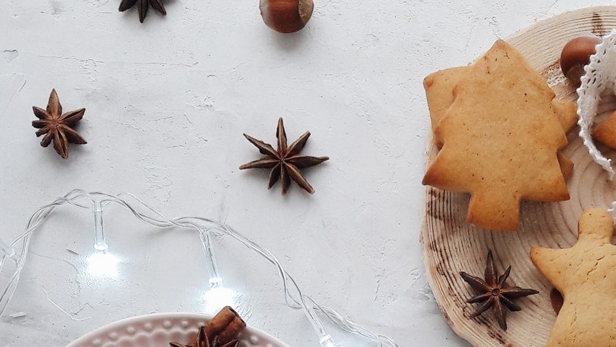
Operator: I need the width of the gingerbread cookie at column 500, row 140. [metres] Number only.
Robot: 0.044
Operator: What's the span of the gingerbread cookie at column 500, row 140 along its longest direction (metres)? Number only.
Robot: 0.065
Operator: Let me know whether the star anise at column 284, row 160 exceeds 0.08 m in width. Yes or no?
Robot: no
Operator: From the camera, how far is the gingerbread cookie at column 500, row 140 (metres)? Number only.
Robot: 0.375
